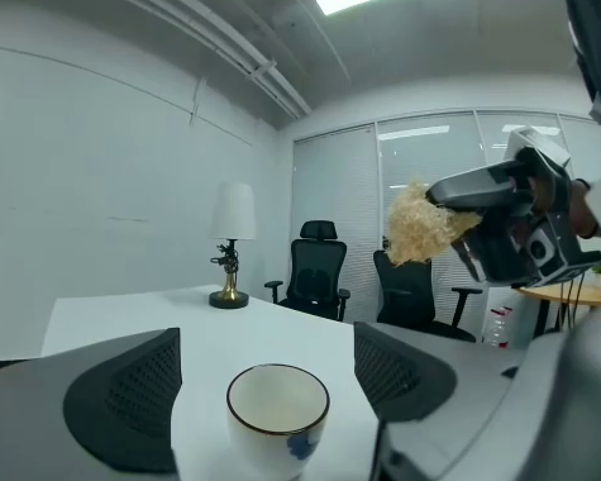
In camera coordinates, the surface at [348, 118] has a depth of 7 feet.
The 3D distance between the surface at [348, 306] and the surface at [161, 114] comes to 9 feet.
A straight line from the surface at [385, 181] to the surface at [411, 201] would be 7 feet long.
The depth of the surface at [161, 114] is 4 feet.
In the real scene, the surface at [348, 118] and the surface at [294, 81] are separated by 4 feet, point to point.
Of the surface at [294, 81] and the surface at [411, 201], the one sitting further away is the surface at [294, 81].
